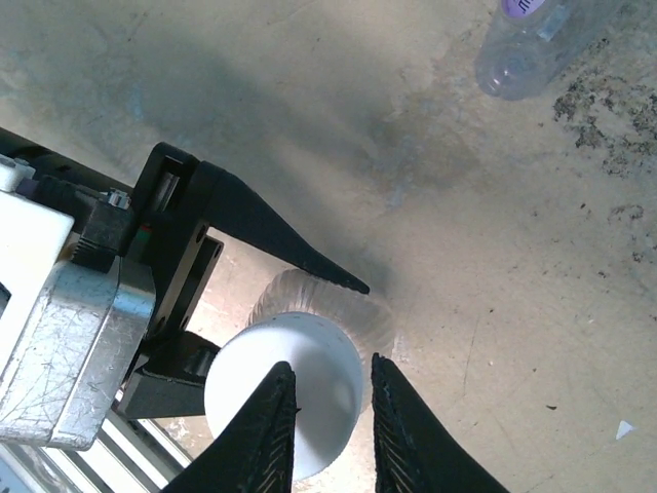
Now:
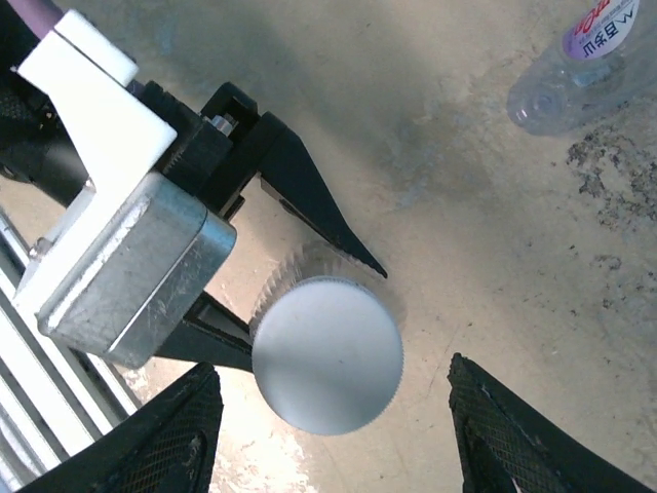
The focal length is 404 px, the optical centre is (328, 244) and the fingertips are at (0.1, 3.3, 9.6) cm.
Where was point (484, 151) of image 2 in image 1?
[463, 131]
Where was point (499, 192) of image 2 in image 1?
[489, 168]
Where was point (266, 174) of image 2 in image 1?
[212, 222]
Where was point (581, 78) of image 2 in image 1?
[545, 29]
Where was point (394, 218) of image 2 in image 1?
[387, 220]
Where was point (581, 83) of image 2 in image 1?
[547, 34]
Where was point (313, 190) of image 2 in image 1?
[265, 224]
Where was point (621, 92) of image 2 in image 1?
[590, 32]
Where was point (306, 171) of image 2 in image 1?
[253, 207]
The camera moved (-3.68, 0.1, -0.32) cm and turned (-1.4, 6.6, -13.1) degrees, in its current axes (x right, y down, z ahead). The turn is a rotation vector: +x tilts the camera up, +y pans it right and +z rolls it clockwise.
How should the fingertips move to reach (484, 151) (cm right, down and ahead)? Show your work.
Same point in image 1: (463, 131)
Lens distortion: small
Without the rotation = (463, 131) rotated by (1.4, -6.6, 13.1) degrees = (436, 152)
Disparity in x = 436 - 484 = -48 px
Pixels from centre = 436 - 328 = 108 px
Depth = (focal length * move right - pixels from centre * move ahead) / disparity = (404 * (-3.68) - 108 * (-0.32)) / (-48) = (-1486.72 - (-34.56)) / (-48) = -1452.16 / (-48) = 30.3 cm
Right of the camera = (x - centre x) * depth / focal length = (484 - 328) * 30.3 / 404 = 11.7 cm
Down from the camera = (y - centre y) * depth / focal length = (151 - 244) * 30.3 / 404 = -7.0 cm
From the fingertips = (right, down, depth) - fingertips = (11.7, -7.0, 30.3) - (0.1, 3.3, 9.6) = (11.6, -10.3, 20.7) cm
Would the fingertips close on that exact spot? no
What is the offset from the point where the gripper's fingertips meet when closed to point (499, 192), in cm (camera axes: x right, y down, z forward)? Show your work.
Same point in image 1: (489, 168)
Lens distortion: small
Without the rotation = (489, 168) rotated by (1.4, -6.6, 13.1) degrees = (452, 193)
Disparity in x = 452 - 499 = -47 px
Pixels from centre = 452 - 328 = 124 px
Depth = (focal length * move right - pixels from centre * move ahead) / disparity = (404 * (-3.68) - 124 * (-0.32)) / (-47) = (-1486.72 - (-39.68)) / (-47) = -1447.04 / (-47) = 30.8 cm
Right of the camera = (x - centre x) * depth / focal length = (499 - 328) * 30.8 / 404 = 13.0 cm
Down from the camera = (y - centre y) * depth / focal length = (192 - 244) * 30.8 / 404 = -4.0 cm
From the fingertips = (right, down, depth) - fingertips = (13.0, -4.0, 30.8) - (0.1, 3.3, 9.6) = (12.9, -7.3, 21.2) cm
Would the fingertips close on that exact spot? no
